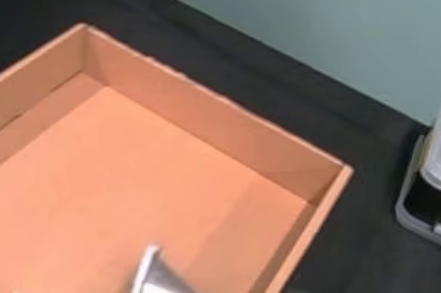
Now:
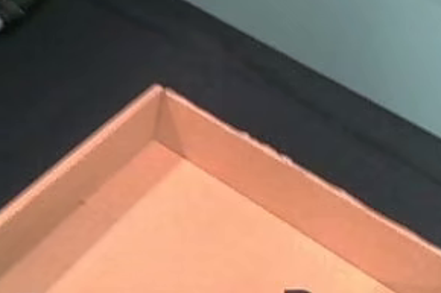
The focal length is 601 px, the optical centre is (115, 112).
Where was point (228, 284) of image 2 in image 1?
[135, 173]
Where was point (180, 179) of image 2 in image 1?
[100, 100]
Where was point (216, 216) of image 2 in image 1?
[129, 126]
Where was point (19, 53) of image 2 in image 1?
out of view
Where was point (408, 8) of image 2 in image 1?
out of view
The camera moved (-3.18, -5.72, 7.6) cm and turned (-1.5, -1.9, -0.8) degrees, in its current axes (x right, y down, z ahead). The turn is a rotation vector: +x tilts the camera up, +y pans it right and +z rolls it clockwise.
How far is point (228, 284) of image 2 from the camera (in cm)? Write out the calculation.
In image 1: (135, 173)
Lens distortion: small
With the camera's turn undone = (135, 173) rotated by (1.5, 1.9, 0.8) degrees = (154, 158)
Shift in y = 158 - 284 = -126 px
Pixels from centre = 158 - 112 = 46 px
Depth = (focal length * move down - pixels from centre * move ahead) / shift = (601 * (-5.72) - 46 * 7.6) / (-126) = (-3437.72 - 349.6) / (-126) = -3787.32 / (-126) = 30.1 cm
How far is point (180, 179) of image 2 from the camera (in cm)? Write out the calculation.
In image 1: (100, 100)
Lens distortion: small
With the camera's turn undone = (100, 100) rotated by (1.5, 1.9, 0.8) degrees = (120, 84)
Shift in y = 84 - 179 = -95 px
Pixels from centre = 84 - 112 = -28 px
Depth = (focal length * move down - pixels from centre * move ahead) / shift = (601 * (-5.72) - (-28) * 7.6) / (-95) = (-3437.72 - (-212.8)) / (-95) = -3224.92 / (-95) = 33.9 cm
